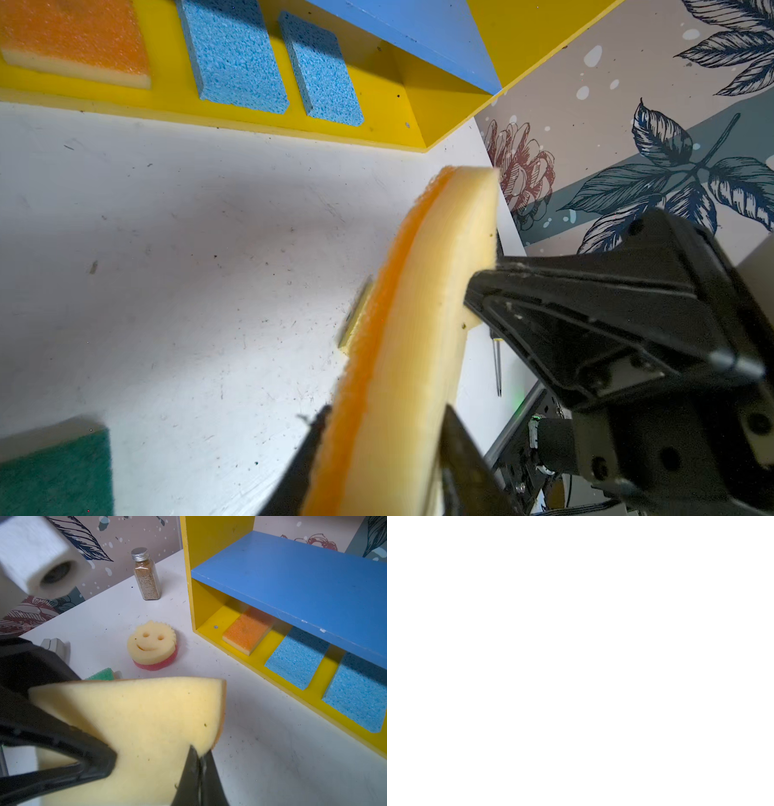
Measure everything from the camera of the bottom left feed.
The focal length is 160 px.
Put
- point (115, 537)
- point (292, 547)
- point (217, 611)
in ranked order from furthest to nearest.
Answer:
point (115, 537) > point (217, 611) > point (292, 547)

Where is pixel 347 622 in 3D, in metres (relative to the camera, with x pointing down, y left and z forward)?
(-0.043, -0.181, 0.182)

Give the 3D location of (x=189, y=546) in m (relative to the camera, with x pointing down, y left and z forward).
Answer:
(-0.165, 0.004, 0.250)

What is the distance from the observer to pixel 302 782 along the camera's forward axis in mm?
221

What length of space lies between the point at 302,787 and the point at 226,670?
0.198 metres

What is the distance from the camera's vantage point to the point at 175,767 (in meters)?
0.091

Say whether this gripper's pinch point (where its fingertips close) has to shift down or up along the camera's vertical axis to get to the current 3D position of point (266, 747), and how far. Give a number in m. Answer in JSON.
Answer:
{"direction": "down", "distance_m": 0.076}

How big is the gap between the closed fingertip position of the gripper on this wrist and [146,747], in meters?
0.030

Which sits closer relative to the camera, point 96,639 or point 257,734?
point 257,734

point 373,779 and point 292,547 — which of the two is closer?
point 373,779

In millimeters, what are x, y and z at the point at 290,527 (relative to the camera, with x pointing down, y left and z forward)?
(-345, -266, 430)

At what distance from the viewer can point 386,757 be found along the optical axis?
222mm

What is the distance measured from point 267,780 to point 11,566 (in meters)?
0.311

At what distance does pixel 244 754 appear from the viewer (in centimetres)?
24.7

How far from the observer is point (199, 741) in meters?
0.086

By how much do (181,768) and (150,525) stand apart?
0.723m

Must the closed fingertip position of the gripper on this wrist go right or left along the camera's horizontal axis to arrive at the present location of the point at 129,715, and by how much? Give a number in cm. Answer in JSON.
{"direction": "left", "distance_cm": 4.0}

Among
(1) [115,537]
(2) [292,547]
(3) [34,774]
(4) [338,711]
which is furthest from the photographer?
(1) [115,537]

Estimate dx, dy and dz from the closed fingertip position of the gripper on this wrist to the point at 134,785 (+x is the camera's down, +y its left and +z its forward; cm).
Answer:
(1.8, 3.7, 0.1)

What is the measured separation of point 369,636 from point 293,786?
201 mm

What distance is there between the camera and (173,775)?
0.091 m

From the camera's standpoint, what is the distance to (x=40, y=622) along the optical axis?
0.511 metres

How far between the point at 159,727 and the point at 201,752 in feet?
0.088

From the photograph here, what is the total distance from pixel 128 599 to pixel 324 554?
475mm

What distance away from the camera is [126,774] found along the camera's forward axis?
0.320ft

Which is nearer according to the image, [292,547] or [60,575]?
[60,575]

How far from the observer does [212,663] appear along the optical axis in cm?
34.1
